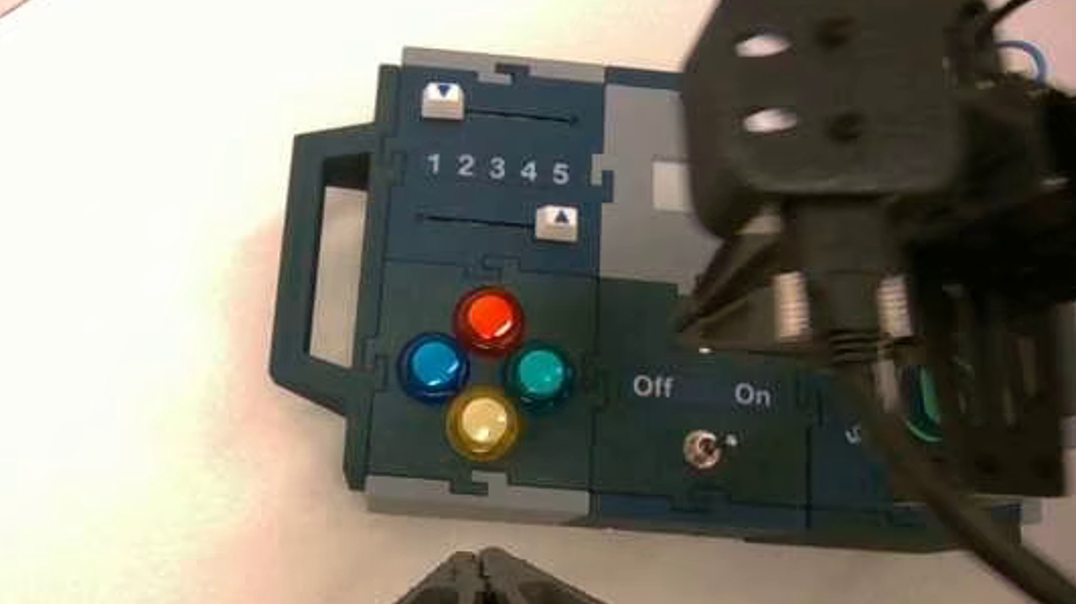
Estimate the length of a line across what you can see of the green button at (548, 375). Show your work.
Actual size ~ 2.9 cm
Edge pixels: (507, 375), (572, 375)
Size in pixels = 572 - 507 = 65 px
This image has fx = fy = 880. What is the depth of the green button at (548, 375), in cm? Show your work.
Distance = focal length * actual size / size in pixels = 880 * 2.9 / 65 = 39.3 cm
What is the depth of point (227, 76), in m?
0.508
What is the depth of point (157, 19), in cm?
51.2
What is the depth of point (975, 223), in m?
0.207
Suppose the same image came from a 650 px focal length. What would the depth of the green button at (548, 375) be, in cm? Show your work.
Distance = focal length * actual size / size in pixels = 650 * 2.9 / 65 = 29.0 cm
